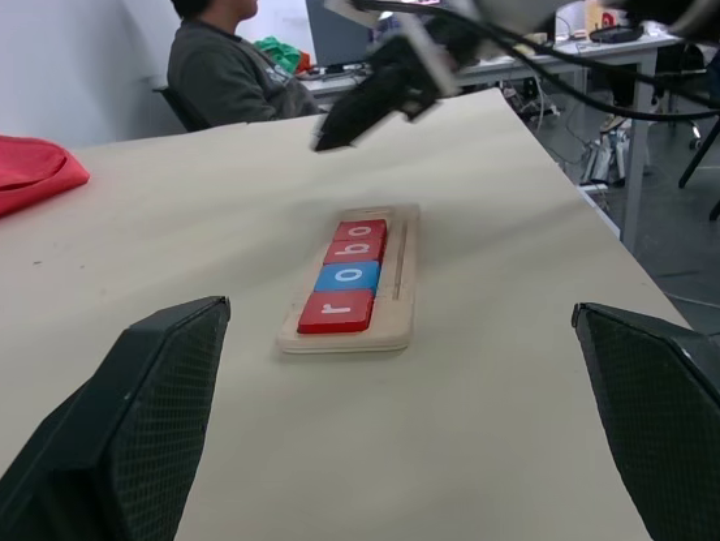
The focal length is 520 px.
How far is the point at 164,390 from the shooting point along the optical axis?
0.069 meters

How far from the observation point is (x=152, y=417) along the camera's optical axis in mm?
65

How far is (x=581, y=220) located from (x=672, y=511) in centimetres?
24.4

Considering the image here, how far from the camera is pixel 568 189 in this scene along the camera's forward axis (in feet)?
1.072

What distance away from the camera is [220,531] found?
4.36 inches

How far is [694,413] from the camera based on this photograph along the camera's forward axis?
64 millimetres

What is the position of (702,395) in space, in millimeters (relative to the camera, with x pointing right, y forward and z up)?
(43, 63, -16)

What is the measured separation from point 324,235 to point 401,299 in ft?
0.346

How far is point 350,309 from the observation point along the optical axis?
0.218 m

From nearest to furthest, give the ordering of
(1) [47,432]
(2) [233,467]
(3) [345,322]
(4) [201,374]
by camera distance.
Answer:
1. (1) [47,432]
2. (4) [201,374]
3. (2) [233,467]
4. (3) [345,322]

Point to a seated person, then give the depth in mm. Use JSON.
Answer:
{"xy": [227, 61], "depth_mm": 932}

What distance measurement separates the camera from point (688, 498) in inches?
2.57

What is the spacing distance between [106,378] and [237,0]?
1.120 meters

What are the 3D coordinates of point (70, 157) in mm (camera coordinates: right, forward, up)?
(-316, 563, 124)

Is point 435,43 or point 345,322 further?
point 435,43

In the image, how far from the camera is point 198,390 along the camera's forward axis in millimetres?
82

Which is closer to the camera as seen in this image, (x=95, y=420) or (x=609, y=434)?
(x=95, y=420)

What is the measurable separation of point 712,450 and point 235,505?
0.098 m
